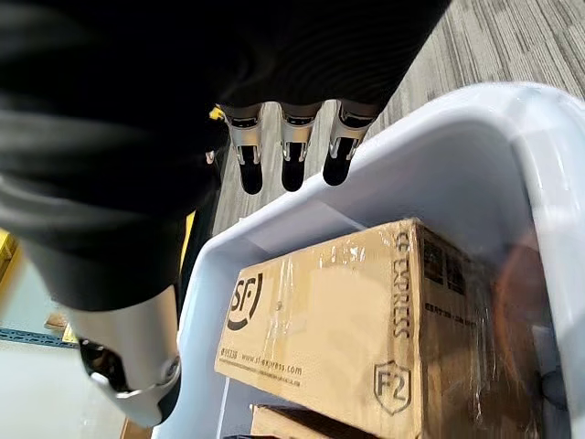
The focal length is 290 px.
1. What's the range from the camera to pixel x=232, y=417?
It's roughly 32.0 cm from the lens.
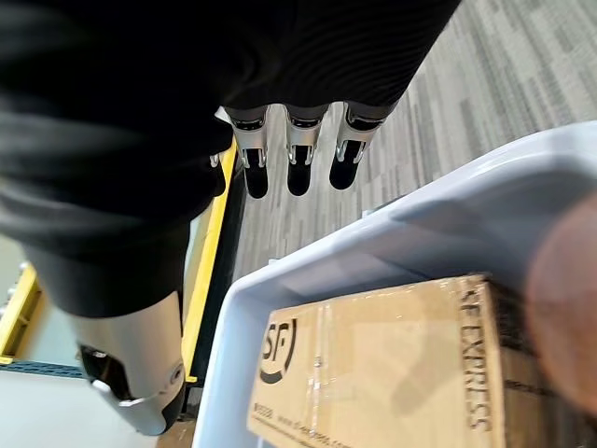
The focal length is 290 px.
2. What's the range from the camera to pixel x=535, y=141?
It's roughly 8.7 cm from the lens.
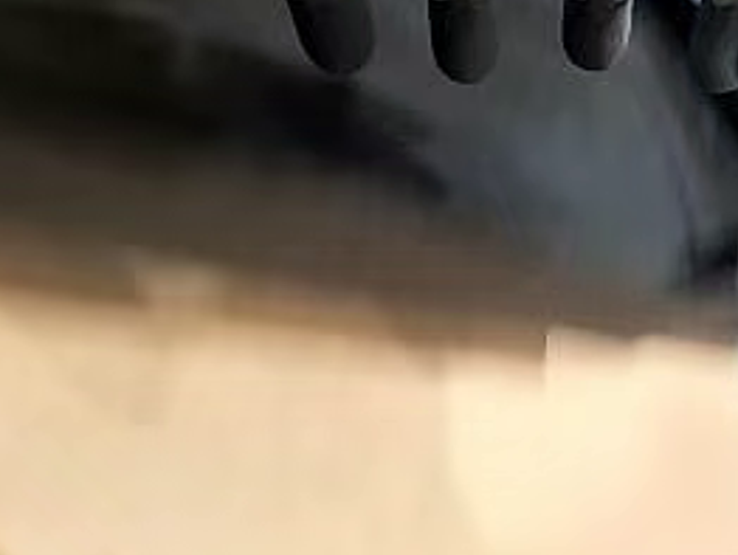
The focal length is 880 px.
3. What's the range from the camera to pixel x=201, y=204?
It's roughly 14.7 cm from the lens.
